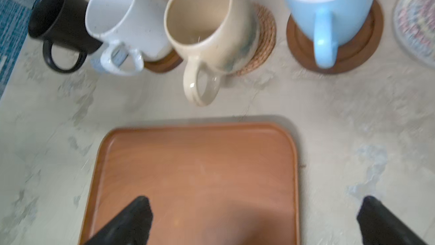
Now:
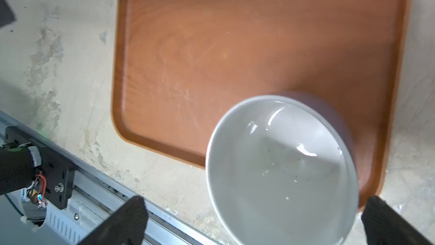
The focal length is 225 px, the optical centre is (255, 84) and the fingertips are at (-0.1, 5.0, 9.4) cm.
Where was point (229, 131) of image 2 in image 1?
out of view
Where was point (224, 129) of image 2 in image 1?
out of view
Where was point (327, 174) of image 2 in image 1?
out of view
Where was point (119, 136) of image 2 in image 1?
out of view
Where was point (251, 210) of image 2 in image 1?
out of view
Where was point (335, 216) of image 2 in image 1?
out of view
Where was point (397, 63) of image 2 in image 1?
[296, 234]
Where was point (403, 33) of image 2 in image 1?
[297, 209]
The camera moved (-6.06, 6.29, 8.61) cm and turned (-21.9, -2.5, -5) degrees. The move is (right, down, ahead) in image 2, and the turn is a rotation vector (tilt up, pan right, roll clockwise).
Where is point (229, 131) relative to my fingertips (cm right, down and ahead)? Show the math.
Match in image 1: out of view, so can't triangulate
Depth by eye ≈ 14.3 cm
Right of the camera ≈ -1.7 cm
Down from the camera ≈ 2.8 cm
Offset = (right, down, depth) - fingertips = (-1.7, 2.8, 14.3) - (-0.1, 5.0, 9.4) = (-1.6, -2.2, 4.9) cm
Would closing now pinch that exact spot? no
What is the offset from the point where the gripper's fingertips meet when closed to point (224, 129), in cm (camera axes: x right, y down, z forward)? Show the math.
Match in image 1: out of view, so can't triangulate
Depth by eye ≈ 13.8 cm
Right of the camera ≈ -1.9 cm
Down from the camera ≈ 2.6 cm
Offset = (right, down, depth) - fingertips = (-1.9, 2.6, 13.8) - (-0.1, 5.0, 9.4) = (-1.8, -2.4, 4.4) cm
Would closing now pinch that exact spot? no
